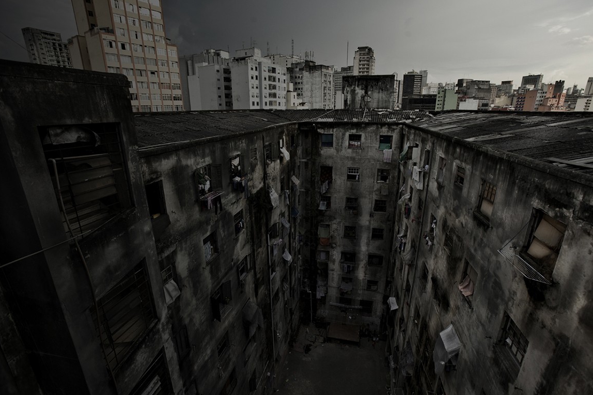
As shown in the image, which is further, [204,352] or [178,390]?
[204,352]

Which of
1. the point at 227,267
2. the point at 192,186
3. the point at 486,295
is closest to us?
the point at 486,295

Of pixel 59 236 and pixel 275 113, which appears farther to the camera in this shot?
pixel 275 113

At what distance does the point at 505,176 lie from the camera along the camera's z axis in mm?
9859

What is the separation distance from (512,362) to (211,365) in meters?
13.2

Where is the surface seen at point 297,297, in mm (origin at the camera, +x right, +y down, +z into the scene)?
(158, 11035, 32145)

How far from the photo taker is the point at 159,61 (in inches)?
2554

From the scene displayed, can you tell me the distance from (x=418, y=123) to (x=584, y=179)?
18532 millimetres

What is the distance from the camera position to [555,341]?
7.25 metres

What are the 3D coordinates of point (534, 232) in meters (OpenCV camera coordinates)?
(7.04, 1.02, 8.51)

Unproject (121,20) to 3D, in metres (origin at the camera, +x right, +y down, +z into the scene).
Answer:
(-34.66, -35.04, 57.93)

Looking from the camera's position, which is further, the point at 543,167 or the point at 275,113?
the point at 275,113

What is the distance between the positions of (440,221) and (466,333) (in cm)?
576

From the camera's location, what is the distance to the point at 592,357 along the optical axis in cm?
608

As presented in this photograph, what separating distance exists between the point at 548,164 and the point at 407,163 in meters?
16.2

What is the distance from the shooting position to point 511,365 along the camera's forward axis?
9.11m

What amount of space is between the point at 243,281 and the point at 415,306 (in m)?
11.7

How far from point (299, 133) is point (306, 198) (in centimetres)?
646

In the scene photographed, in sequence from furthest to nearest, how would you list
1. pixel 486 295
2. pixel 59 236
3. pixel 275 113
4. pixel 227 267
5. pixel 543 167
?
pixel 275 113 → pixel 227 267 → pixel 486 295 → pixel 543 167 → pixel 59 236

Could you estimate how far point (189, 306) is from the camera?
42.1 feet

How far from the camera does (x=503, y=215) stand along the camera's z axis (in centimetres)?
993

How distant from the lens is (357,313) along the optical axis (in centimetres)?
3213

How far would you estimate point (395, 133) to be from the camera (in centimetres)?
2563
